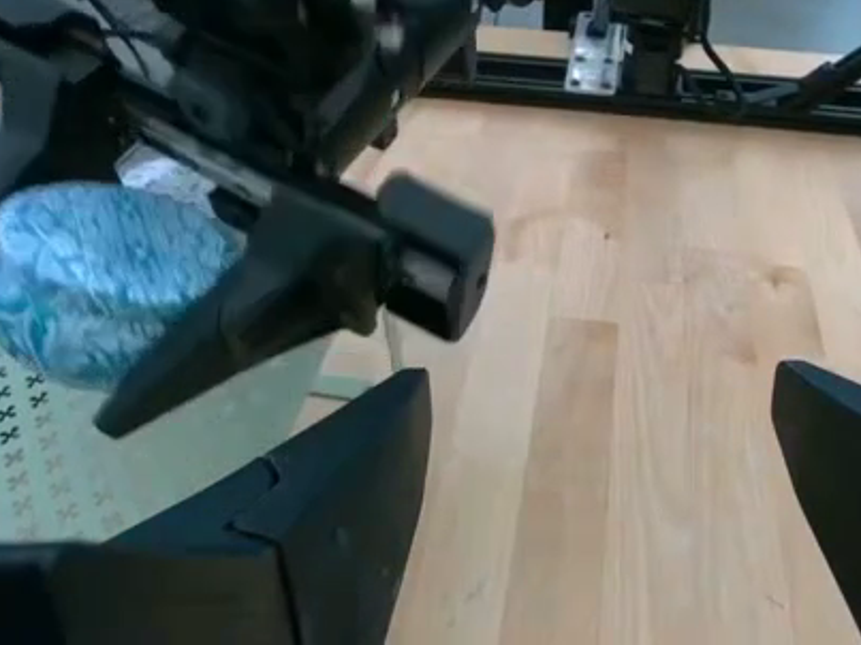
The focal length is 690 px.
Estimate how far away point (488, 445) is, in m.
0.403
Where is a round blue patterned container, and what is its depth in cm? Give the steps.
Pixel: (107, 253)
Endpoints: (6, 348), (155, 195)
Size in pixels = √((155 − 6)² + (348 − 195)²) = 214 px
True size ≈ 5.3 cm
Distance from the camera = focal length × true size ÷ size in pixels = 690 × 5.3 ÷ 214 = 17.1 cm
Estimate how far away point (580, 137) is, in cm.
65.1
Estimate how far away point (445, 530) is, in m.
0.363
